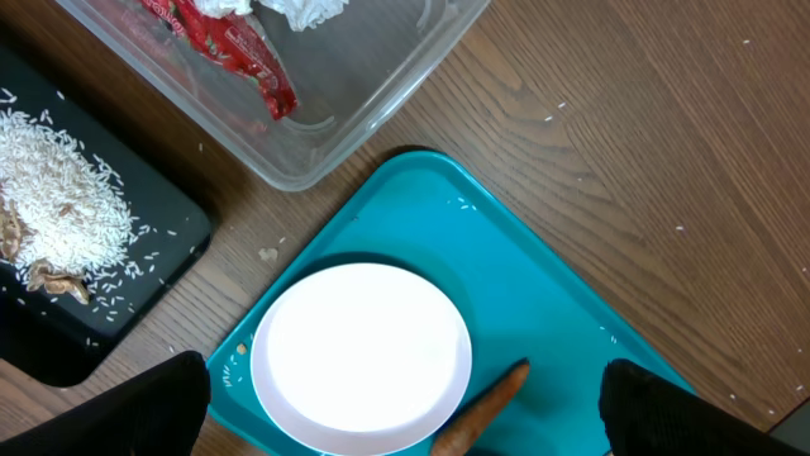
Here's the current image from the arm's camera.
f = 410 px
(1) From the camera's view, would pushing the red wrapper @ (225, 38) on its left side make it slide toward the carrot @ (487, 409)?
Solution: Yes
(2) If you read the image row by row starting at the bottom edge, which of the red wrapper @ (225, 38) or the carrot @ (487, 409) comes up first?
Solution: The carrot
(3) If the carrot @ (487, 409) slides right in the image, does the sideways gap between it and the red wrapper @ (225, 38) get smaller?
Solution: No
